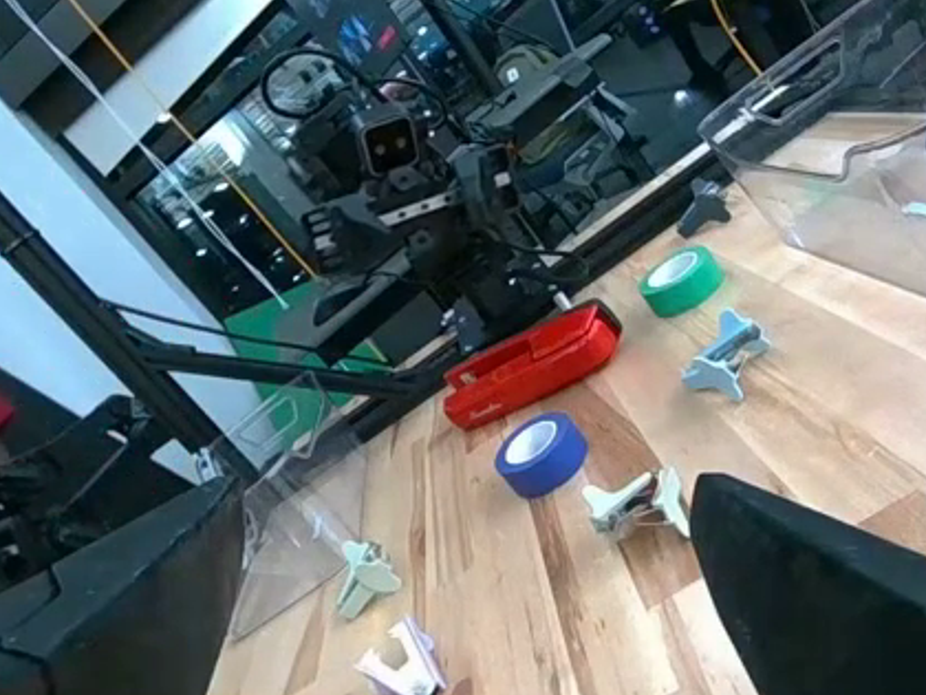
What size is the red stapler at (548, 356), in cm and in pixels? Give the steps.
Real size ≈ 17.0 cm
Opposite edges: (444, 409), (618, 322)
Size in pixels = sqrt((618 - 444)^2 + (409 - 322)^2) = 195 px
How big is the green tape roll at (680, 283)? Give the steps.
Real size ≈ 5.9 cm
Opposite edges: (648, 304), (714, 260)
Size in pixels = sqrt((714 - 648)^2 + (304 - 260)^2) = 79 px
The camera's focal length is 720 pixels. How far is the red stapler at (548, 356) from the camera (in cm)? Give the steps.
Distance from the camera = focal length * real size / size in pixels = 720 * 17.0 / 195 = 62.8 cm
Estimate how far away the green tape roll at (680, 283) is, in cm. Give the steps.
Distance from the camera = focal length * real size / size in pixels = 720 * 5.9 / 79 = 53.8 cm
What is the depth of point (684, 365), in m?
0.496
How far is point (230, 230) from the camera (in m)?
3.614
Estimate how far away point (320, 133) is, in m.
0.629
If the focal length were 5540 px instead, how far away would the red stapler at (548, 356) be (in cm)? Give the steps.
Distance from the camera = focal length * real size / size in pixels = 5540 * 17.0 / 195 = 483.0 cm
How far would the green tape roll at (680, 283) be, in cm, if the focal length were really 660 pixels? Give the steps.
Distance from the camera = focal length * real size / size in pixels = 660 * 5.9 / 79 = 49.3 cm
